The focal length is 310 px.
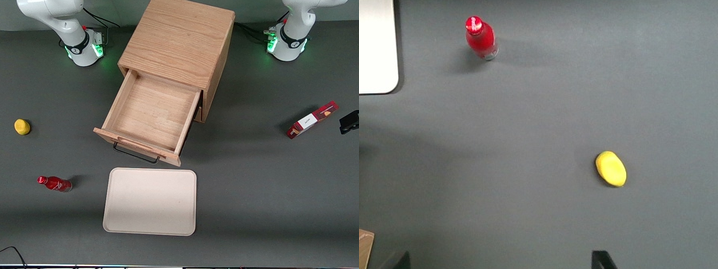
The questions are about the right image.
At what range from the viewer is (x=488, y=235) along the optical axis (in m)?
0.708

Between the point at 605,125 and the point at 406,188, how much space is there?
47.9cm

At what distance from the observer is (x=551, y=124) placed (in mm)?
703

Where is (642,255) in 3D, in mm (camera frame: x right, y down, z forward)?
(250, 292, 743)

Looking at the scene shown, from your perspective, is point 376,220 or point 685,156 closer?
point 376,220

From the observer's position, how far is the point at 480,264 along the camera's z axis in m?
0.711

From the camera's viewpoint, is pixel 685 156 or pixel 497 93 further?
pixel 685 156

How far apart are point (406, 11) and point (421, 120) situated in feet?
0.787

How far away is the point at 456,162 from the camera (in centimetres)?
69.0

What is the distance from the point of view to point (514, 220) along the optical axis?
71.1 centimetres

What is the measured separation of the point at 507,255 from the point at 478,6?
0.569 metres

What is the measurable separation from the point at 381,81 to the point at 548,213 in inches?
18.93

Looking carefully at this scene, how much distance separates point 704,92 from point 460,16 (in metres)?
0.572

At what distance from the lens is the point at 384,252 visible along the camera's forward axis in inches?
27.13

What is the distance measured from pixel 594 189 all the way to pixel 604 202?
4.0 cm

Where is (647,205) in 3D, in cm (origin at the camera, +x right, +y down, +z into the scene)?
(25.5, 16.9, 73.6)

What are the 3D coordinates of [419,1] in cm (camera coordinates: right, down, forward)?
(-25.8, -28.9, 66.2)

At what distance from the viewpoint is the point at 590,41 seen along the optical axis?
27.55 inches

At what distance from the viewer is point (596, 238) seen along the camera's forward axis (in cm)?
73.0

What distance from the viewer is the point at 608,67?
70.7 cm
